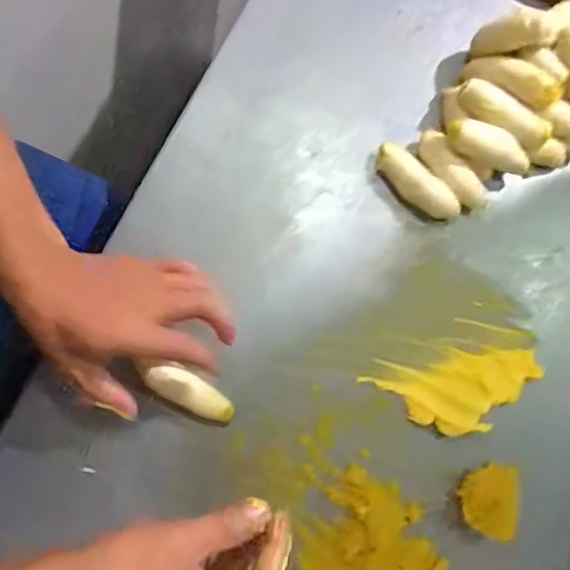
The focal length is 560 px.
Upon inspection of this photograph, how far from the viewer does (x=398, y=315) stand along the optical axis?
1.800 ft

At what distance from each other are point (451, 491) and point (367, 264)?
225 millimetres

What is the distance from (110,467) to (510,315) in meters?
0.41

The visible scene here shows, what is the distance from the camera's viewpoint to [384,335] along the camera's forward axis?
1.780 ft

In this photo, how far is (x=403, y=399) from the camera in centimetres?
52.4

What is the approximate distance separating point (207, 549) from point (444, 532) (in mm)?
259

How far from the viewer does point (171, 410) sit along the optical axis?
0.52 metres

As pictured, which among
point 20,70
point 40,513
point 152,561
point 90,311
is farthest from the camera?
point 20,70

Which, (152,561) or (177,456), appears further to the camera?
(177,456)

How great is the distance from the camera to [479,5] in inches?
23.51

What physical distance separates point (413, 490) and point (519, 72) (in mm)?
400

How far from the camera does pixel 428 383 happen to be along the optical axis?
52.6 centimetres

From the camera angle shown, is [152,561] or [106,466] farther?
[106,466]

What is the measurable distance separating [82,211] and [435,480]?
1.544 ft

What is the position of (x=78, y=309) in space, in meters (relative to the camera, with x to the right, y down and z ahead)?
(-0.155, 0.019, 0.421)

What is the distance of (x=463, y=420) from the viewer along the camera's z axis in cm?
50.9

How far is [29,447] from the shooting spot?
1.657 ft

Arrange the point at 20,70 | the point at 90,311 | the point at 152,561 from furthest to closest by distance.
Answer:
the point at 20,70, the point at 90,311, the point at 152,561

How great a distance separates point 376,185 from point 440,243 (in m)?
0.09

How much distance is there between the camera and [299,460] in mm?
518

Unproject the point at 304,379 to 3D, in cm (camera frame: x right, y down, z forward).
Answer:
(1.9, 8.9, 52.6)

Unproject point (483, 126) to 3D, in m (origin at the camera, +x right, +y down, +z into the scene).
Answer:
(0.185, -0.147, 0.524)

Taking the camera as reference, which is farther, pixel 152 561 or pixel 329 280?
pixel 329 280
